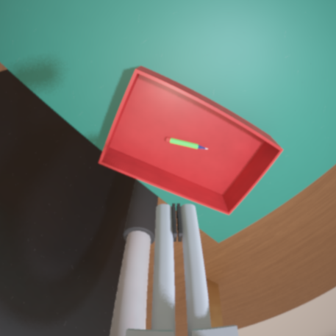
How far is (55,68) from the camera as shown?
329mm

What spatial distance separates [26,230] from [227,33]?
0.702 meters

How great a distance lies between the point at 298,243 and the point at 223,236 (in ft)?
5.420

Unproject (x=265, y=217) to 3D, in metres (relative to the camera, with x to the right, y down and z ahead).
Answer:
(0.753, 0.380, 1.452)

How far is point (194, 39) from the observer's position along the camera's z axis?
12.17 inches

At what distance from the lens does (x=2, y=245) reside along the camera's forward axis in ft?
1.349

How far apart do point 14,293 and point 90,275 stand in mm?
266

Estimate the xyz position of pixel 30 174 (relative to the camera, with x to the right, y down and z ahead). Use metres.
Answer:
(-0.486, 0.021, 0.627)

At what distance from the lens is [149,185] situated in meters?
0.477

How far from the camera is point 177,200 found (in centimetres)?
50.0

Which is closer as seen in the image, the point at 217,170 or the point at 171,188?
the point at 171,188

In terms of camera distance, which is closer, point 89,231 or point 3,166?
point 3,166

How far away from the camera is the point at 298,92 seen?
35.0cm

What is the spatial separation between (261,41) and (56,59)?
1.252 ft

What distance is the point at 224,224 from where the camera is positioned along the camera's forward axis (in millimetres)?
548

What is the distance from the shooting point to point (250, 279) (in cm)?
201.8

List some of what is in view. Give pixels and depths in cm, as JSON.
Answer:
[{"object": "bin", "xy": [191, 123], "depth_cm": 39.1}, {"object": "pen", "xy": [184, 143], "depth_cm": 40.4}]

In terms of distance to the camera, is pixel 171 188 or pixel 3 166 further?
pixel 3 166
